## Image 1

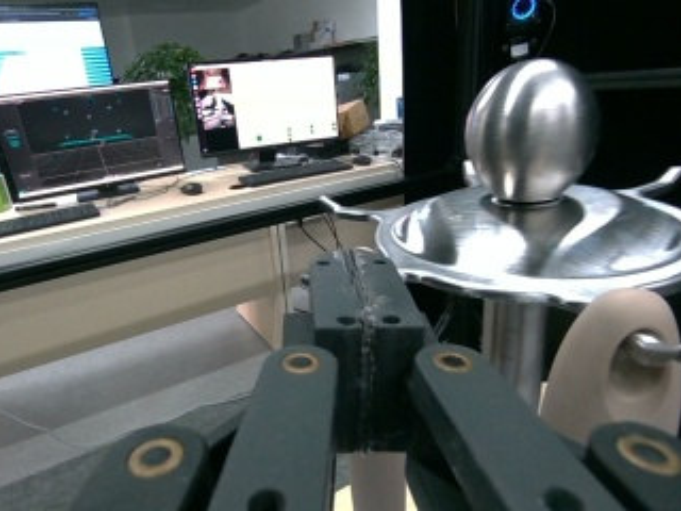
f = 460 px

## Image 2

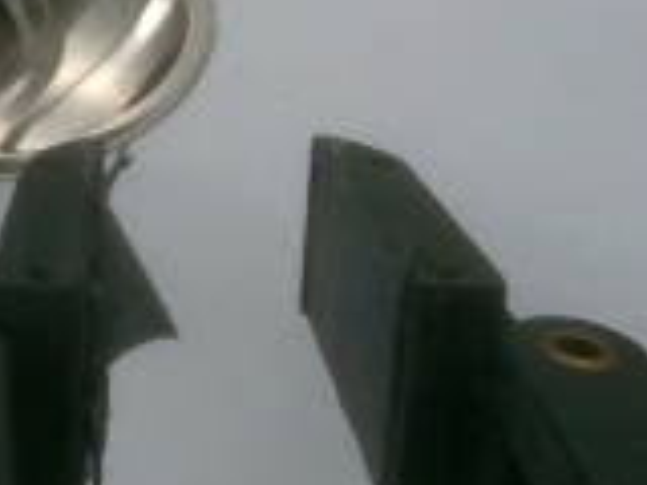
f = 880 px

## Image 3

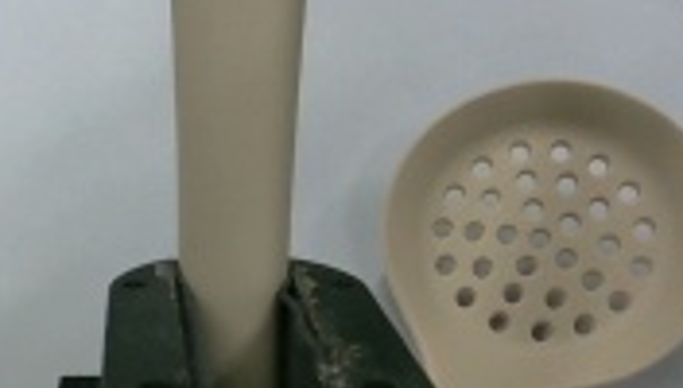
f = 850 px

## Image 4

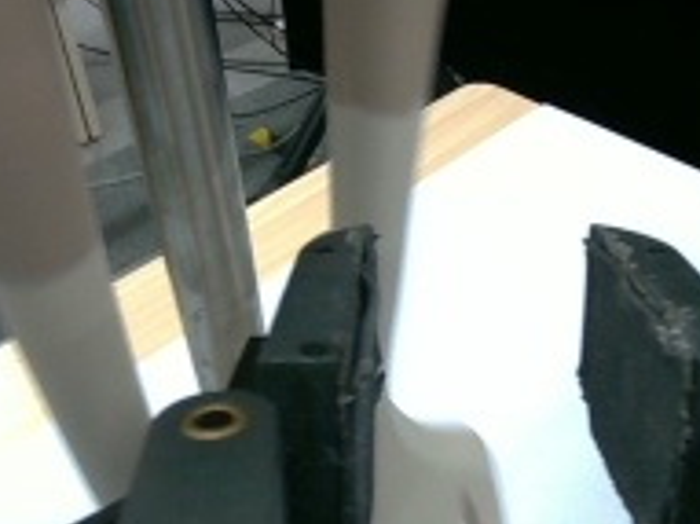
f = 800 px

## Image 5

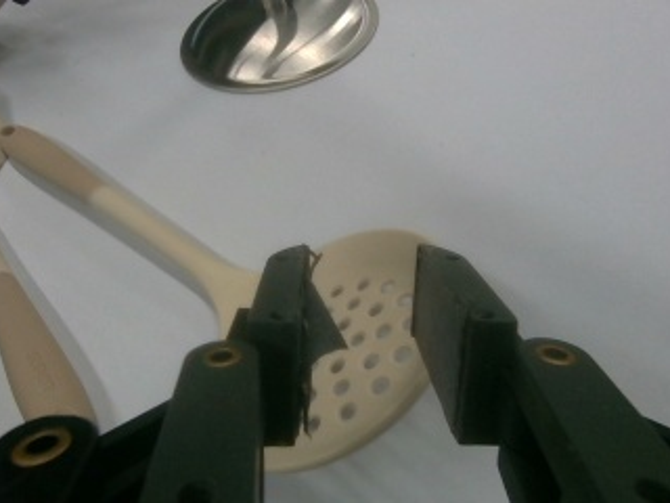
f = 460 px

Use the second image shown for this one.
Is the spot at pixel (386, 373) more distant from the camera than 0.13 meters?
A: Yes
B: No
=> B
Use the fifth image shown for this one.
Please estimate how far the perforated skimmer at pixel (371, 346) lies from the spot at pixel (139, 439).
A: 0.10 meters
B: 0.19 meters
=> A
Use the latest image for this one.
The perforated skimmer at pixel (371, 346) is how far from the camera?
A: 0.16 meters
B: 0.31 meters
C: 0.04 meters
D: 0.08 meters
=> A
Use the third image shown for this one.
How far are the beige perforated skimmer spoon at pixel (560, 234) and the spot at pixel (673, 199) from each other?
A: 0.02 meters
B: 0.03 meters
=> B
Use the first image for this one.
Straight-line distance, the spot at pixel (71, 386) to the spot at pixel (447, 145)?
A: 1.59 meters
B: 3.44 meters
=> A
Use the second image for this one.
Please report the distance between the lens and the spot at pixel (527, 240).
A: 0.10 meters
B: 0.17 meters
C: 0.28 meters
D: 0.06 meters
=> C
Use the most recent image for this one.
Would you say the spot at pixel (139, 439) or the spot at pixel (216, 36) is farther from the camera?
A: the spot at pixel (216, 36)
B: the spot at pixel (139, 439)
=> A
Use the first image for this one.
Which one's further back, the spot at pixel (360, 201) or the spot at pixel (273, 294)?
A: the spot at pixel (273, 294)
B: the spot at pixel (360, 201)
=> A
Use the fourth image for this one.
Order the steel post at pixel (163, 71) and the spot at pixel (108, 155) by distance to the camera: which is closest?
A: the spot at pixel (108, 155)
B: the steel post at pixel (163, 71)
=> B
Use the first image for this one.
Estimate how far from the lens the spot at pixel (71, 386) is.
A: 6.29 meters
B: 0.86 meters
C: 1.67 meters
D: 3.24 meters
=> C
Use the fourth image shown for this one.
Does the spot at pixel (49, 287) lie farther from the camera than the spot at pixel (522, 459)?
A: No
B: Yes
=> A
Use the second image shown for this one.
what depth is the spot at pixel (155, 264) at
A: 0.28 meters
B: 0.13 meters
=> A
